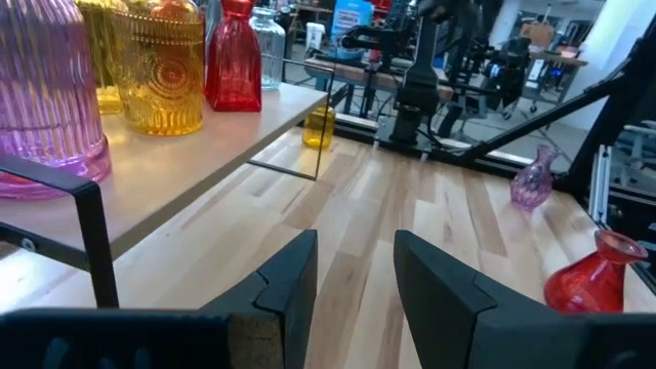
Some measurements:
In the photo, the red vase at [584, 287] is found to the right of the gripper.
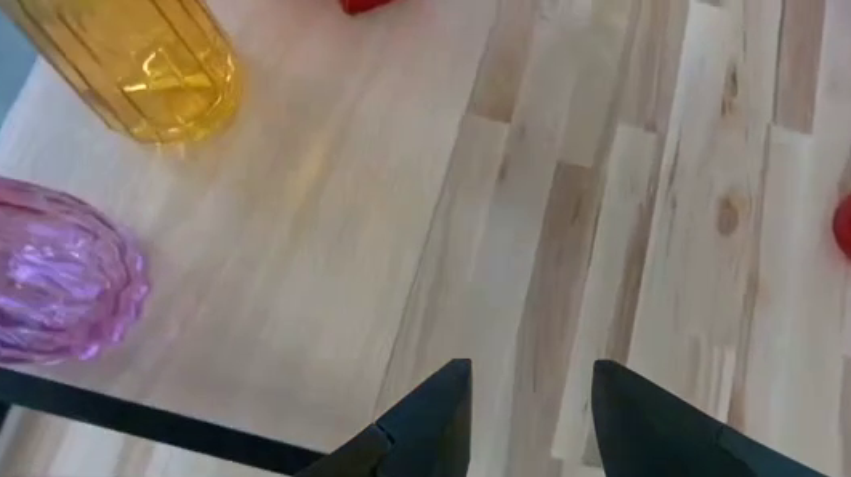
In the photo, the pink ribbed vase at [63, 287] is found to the left of the gripper.
